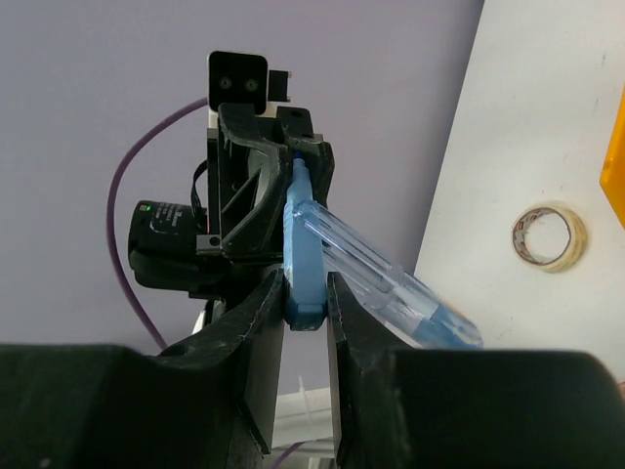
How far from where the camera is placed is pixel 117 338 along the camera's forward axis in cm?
67.4

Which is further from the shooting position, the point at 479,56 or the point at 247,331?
the point at 479,56

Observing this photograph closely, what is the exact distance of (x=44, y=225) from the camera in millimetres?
621

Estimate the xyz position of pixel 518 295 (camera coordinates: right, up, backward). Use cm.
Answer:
(26.5, -8.6, -51.2)

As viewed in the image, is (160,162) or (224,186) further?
(160,162)

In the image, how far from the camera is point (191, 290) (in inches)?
12.04

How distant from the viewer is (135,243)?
27.5cm

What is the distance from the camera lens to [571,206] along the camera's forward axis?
0.46 meters

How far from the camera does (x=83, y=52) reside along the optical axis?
0.61 metres

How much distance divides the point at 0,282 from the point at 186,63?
0.47 meters

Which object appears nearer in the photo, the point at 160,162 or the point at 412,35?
the point at 160,162

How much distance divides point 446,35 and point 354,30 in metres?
0.20

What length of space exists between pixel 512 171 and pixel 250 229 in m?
0.51

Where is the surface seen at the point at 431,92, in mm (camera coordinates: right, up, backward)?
(227, 287, -788)

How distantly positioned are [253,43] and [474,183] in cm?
46.4

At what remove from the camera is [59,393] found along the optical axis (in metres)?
0.03

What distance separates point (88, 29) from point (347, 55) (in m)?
0.44

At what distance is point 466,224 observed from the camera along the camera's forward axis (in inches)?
25.56

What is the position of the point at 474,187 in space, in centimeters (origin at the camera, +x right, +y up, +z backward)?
(26.0, 7.6, -64.9)

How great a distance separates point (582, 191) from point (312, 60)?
507 mm

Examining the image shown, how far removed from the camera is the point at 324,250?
137mm

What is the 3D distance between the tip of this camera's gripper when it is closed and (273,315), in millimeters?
50

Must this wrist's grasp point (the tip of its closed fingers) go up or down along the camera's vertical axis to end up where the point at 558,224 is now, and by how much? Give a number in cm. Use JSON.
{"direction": "up", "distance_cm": 2.8}

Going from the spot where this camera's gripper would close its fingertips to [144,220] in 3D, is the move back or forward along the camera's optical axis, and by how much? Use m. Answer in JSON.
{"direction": "forward", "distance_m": 0.130}

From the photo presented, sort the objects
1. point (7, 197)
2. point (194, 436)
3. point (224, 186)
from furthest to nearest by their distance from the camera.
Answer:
point (7, 197)
point (224, 186)
point (194, 436)

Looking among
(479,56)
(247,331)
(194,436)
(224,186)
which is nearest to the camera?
(194,436)

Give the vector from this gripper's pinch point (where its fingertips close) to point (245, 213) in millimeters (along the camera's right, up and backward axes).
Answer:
(-36, 29, -63)
